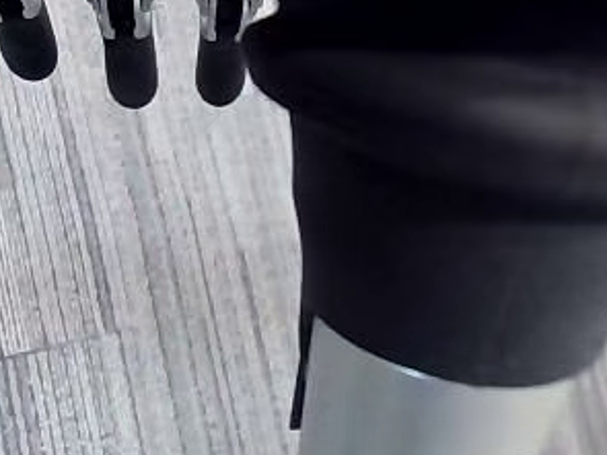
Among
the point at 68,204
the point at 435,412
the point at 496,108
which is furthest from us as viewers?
the point at 68,204

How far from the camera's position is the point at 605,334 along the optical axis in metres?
0.087

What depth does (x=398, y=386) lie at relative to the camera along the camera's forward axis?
0.254 ft

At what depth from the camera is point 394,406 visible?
80 mm

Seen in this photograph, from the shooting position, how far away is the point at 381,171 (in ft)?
0.190

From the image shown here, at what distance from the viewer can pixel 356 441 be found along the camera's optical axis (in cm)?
8.5

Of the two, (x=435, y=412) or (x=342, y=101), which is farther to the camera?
(x=435, y=412)

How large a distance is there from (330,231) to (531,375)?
1.25 inches

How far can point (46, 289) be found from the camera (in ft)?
1.854

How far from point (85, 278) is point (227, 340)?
0.544 feet

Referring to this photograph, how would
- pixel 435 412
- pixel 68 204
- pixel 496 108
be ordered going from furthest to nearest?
pixel 68 204, pixel 435 412, pixel 496 108

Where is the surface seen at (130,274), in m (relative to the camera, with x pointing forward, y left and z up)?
(0.613, 0.174, -0.047)

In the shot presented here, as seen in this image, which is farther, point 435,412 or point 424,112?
point 435,412

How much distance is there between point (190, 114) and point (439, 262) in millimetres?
636

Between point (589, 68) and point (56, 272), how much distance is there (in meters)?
0.583

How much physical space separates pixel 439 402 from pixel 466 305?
1.7 cm

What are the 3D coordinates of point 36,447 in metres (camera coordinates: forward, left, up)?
(0.542, 0.236, -0.192)

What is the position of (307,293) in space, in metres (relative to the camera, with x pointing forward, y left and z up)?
(0.085, 0.000, -0.009)

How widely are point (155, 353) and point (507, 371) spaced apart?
578 mm

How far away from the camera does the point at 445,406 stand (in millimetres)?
78

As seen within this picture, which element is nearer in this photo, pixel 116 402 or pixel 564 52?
pixel 564 52

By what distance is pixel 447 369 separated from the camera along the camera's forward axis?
0.074 metres

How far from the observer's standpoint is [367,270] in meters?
0.067
